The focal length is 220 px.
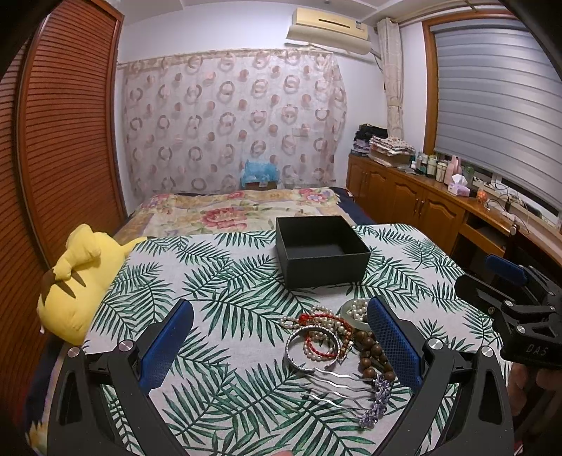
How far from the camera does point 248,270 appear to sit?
0.349 meters

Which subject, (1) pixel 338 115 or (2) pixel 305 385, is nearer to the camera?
(2) pixel 305 385

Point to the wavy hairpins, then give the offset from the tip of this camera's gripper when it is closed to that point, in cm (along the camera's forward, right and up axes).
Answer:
[334, 385], offset (5.0, 5.5, -11.6)

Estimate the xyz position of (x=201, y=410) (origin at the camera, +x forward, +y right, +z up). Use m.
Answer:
(0.153, -0.079, -0.170)

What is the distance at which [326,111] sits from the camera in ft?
6.236

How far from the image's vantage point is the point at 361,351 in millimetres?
220

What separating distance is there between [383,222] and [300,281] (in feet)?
5.686

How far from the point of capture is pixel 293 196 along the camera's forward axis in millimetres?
1489

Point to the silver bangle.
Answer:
(298, 351)

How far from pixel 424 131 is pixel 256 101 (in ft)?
5.370

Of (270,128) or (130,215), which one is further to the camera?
(270,128)

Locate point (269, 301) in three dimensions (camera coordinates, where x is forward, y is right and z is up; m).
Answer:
(0.294, -0.015, -0.088)

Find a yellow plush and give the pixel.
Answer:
[80,277]

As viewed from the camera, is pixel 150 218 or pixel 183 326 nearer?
pixel 183 326

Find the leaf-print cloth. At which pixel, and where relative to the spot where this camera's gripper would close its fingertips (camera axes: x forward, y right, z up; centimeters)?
[224,288], offset (18.2, -8.5, -3.9)

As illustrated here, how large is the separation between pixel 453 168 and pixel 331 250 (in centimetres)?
145.5

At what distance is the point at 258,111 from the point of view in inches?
72.37

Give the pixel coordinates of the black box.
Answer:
(321, 250)

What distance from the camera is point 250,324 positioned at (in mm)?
258

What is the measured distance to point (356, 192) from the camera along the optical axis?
2198 mm

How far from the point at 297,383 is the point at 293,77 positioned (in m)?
2.316

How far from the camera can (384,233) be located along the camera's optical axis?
0.470 m
